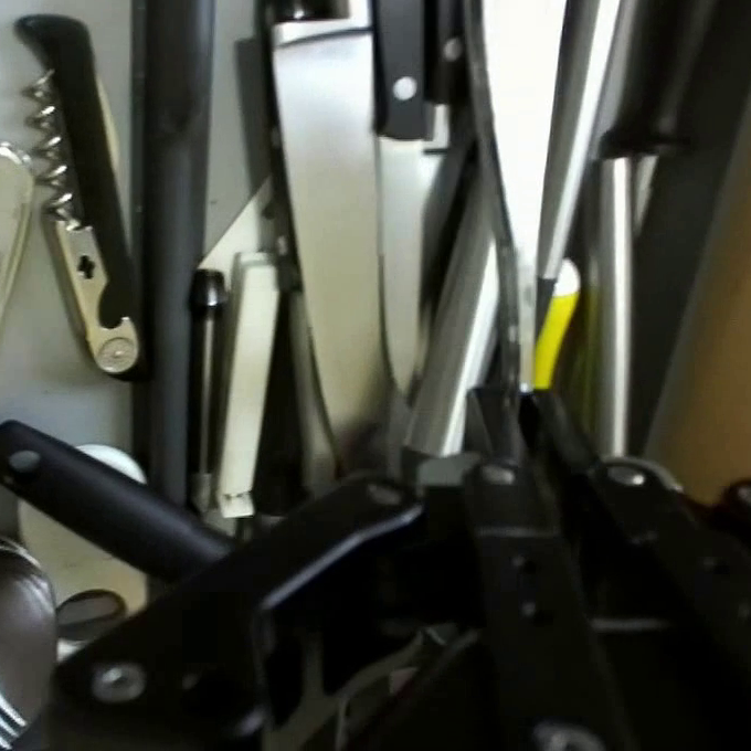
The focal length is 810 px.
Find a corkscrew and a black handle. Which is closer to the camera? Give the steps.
Corkscrew: pixel (76, 178), depth ≈ 26.5 cm
Black handle: pixel (86, 495), depth ≈ 29.6 cm
Depths: 26.5 < 29.6
Closer: corkscrew
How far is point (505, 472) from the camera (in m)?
0.13
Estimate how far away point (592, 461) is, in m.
0.13
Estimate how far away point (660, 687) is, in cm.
8.6
